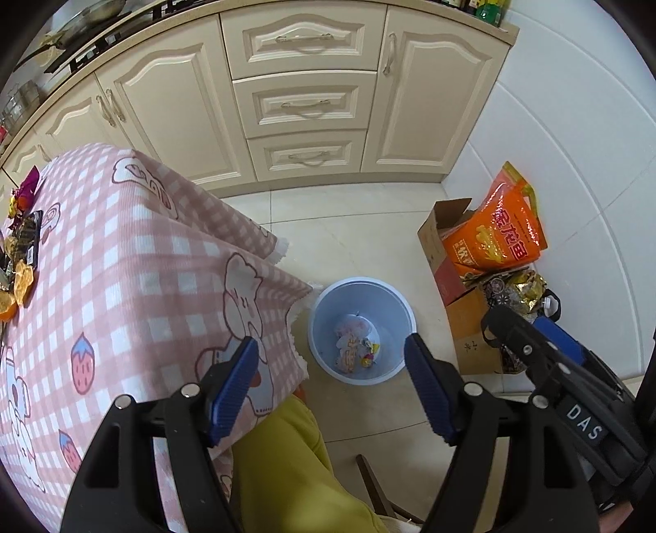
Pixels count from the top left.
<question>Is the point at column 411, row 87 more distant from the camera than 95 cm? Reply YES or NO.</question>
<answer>NO</answer>
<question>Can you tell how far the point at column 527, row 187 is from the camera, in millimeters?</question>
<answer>530 mm.</answer>
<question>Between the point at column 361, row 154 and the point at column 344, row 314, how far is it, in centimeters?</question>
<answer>57.4 cm</answer>
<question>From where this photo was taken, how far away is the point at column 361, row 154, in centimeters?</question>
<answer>Around 84.7 cm.</answer>
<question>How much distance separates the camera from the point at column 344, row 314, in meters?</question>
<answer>Around 0.757 m.</answer>
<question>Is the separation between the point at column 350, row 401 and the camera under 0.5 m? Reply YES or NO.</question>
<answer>NO</answer>
